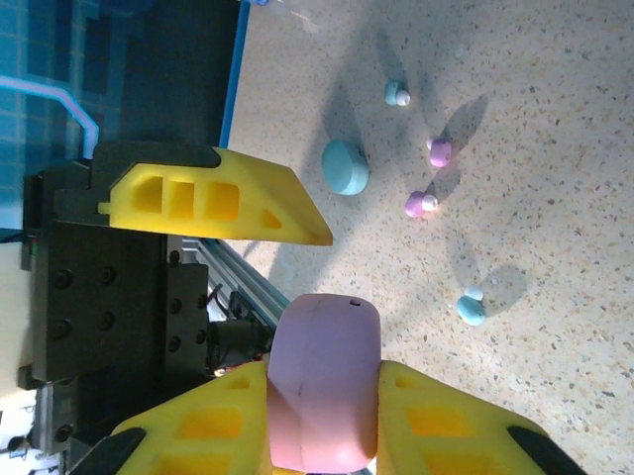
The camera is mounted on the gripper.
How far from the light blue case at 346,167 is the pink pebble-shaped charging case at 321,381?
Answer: 11.7 inches.
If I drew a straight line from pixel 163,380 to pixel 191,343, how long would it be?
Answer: 0.7 inches.
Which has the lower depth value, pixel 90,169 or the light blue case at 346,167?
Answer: Pixel 90,169.
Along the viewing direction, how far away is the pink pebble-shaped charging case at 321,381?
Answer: 3.2 inches.
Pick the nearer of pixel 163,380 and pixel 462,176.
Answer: Pixel 163,380.
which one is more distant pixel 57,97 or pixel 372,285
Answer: Pixel 57,97.
